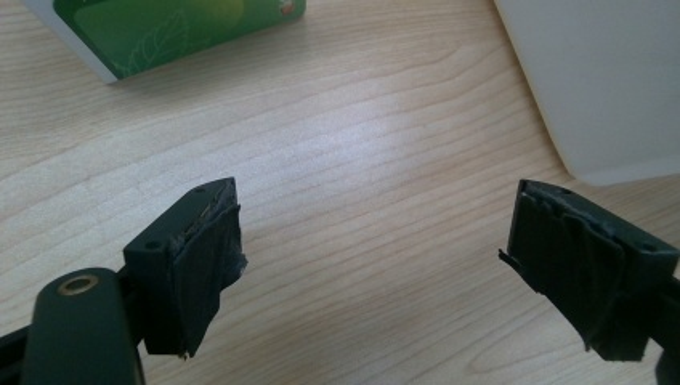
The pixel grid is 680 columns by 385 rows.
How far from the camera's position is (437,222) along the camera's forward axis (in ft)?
0.479

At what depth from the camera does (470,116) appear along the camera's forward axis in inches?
6.20

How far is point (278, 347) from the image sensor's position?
12.7 centimetres

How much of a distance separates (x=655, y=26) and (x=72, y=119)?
201 millimetres

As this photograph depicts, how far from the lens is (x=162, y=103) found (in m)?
0.136

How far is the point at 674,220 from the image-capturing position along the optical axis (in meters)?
0.166

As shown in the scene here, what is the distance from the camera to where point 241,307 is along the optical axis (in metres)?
0.128

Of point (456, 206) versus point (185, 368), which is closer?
point (185, 368)

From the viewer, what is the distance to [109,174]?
0.421 feet

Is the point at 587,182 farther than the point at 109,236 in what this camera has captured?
Yes

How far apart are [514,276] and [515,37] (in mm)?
109

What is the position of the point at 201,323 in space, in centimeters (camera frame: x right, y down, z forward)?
(-3.1, 3.0, 7.8)

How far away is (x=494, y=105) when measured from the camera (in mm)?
161

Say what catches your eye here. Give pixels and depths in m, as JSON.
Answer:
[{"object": "green box", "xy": [177, 28], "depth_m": 0.122}, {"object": "bin wall", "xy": [608, 79], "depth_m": 0.126}]

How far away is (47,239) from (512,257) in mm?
154

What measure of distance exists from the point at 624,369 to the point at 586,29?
5.55 inches

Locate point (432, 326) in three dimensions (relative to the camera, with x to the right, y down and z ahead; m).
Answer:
(0.037, 0.054, 0.138)

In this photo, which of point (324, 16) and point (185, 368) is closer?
point (185, 368)
